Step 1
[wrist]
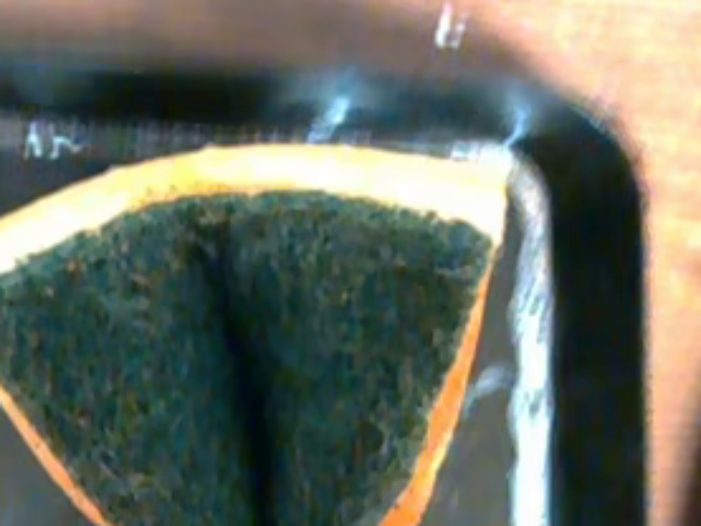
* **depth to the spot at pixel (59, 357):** 3 inches.
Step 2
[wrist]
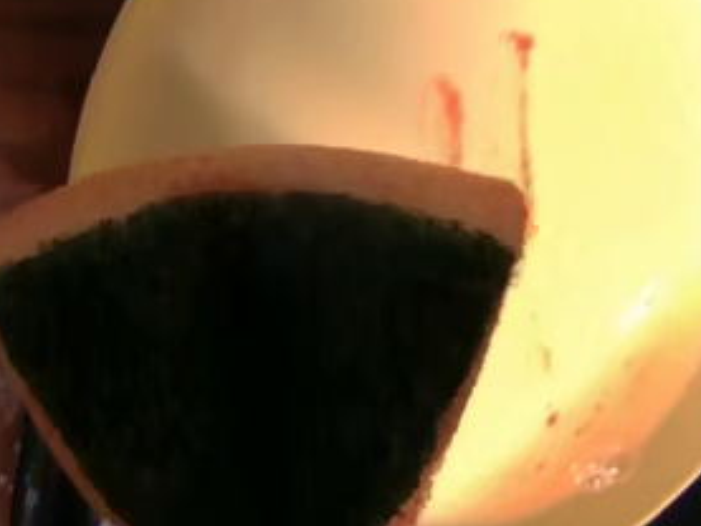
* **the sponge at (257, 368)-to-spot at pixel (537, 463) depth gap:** 6 inches.
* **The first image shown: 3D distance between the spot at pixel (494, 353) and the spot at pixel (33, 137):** 5 inches.
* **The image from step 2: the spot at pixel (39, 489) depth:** 7 inches.
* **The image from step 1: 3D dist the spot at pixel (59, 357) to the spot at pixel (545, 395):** 6 inches.
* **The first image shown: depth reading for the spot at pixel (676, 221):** 9 inches.
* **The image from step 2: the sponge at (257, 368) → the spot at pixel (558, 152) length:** 6 inches.
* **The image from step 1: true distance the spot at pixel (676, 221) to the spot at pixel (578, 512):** 3 inches.
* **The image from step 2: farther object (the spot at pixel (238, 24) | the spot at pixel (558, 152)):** The spot at pixel (558, 152).
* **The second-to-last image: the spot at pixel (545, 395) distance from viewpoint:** 8 inches.
